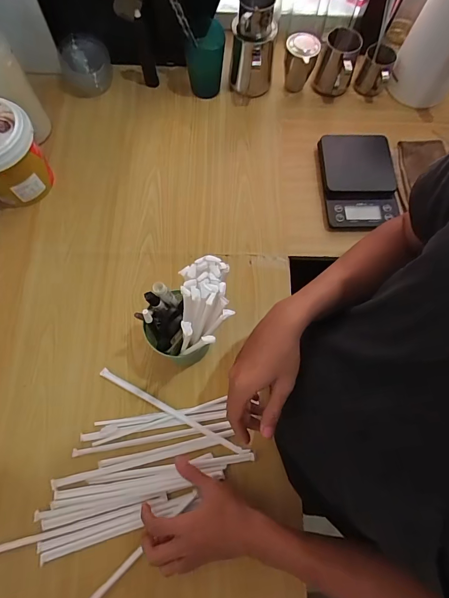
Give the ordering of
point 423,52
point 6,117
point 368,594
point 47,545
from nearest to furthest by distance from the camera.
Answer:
point 368,594, point 47,545, point 6,117, point 423,52

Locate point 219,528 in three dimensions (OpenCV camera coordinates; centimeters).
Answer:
(-0.6, 26.8, 40.4)

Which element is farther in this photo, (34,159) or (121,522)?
(34,159)

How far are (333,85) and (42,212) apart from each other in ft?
2.024

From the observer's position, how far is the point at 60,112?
706 mm

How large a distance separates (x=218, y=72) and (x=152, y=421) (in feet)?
2.174

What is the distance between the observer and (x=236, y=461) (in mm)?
494

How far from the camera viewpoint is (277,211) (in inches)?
24.75

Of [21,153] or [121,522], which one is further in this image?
[21,153]

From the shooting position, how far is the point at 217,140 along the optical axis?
678 mm

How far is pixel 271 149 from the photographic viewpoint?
67.5 centimetres

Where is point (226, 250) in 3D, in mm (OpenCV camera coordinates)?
(4, -84, 601)

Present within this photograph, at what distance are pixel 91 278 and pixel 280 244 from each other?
32.9 cm

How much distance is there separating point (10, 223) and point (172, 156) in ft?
1.040

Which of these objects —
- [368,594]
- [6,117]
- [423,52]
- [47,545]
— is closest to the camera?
[368,594]

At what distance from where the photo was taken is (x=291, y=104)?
70.6cm

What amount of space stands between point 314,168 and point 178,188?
0.263 m

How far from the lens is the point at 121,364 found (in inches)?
21.11

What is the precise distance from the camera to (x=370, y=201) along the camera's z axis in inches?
24.16

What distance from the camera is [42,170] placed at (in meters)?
0.594

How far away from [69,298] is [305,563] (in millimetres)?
490

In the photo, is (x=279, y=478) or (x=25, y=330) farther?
(x=25, y=330)

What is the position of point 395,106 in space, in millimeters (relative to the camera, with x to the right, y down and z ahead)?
(349, -393, 708)
